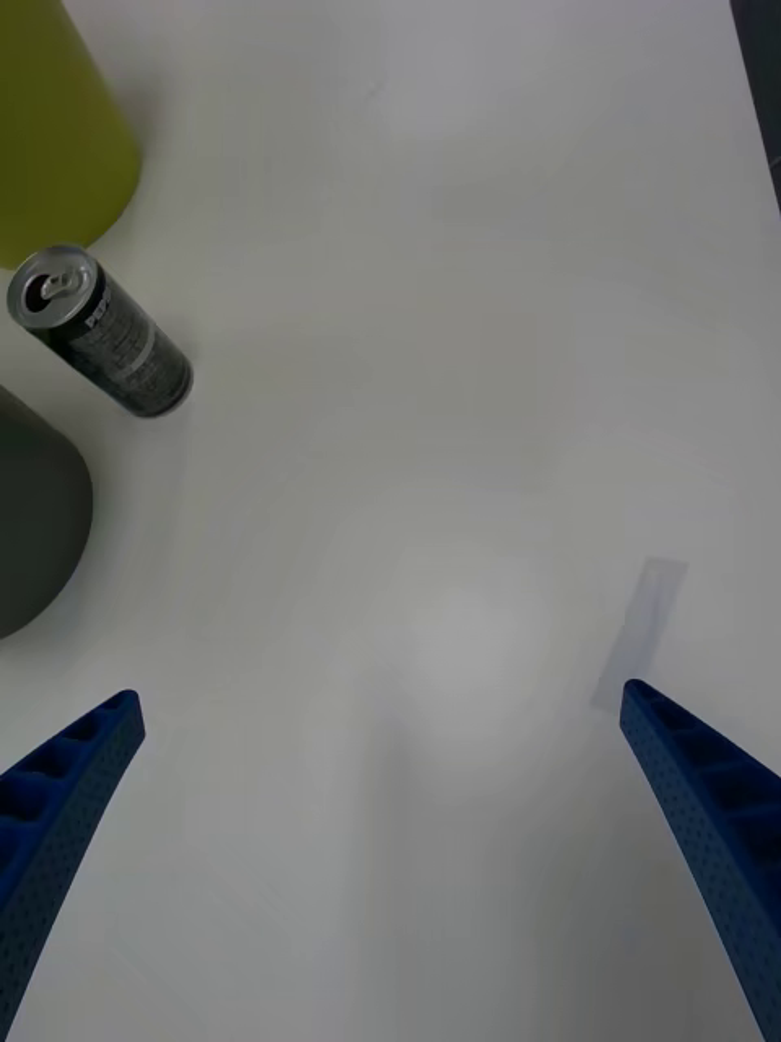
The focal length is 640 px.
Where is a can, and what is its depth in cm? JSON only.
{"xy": [69, 302], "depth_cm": 32.8}
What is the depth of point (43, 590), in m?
0.384
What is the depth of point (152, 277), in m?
0.454
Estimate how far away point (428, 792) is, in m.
0.317
